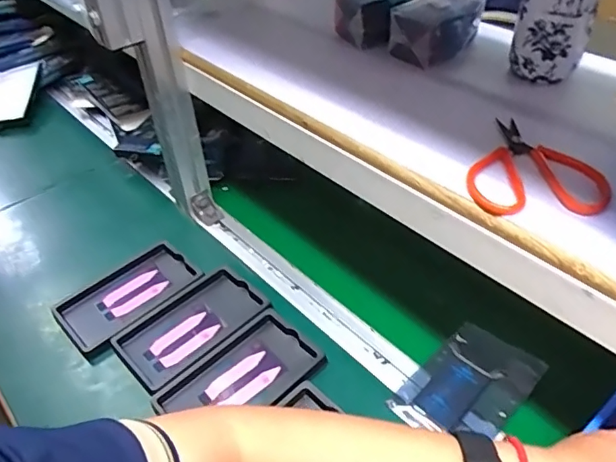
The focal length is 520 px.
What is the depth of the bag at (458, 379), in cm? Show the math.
Edges: (487, 331), (412, 425)
Real span ≈ 12.0 cm
Span in pixels = √((487 - 412)² + (425 - 331)²) = 120 px
Distance = focal length · real span / span in pixels = 520 · 12.0 / 120 = 52.0 cm
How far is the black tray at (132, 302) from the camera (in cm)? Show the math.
Edges: (68, 337), (179, 253)
Real span ≈ 16.9 cm
Span in pixels = √((179 - 68)² + (337 - 253)²) = 139 px
Distance = focal length · real span / span in pixels = 520 · 16.9 / 139 = 63.2 cm
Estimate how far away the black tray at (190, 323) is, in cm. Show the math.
Edges: (130, 369), (245, 281)
Real span ≈ 16.5 cm
Span in pixels = √((245 - 130)² + (369 - 281)²) = 145 px
Distance = focal length · real span / span in pixels = 520 · 16.5 / 145 = 59.2 cm
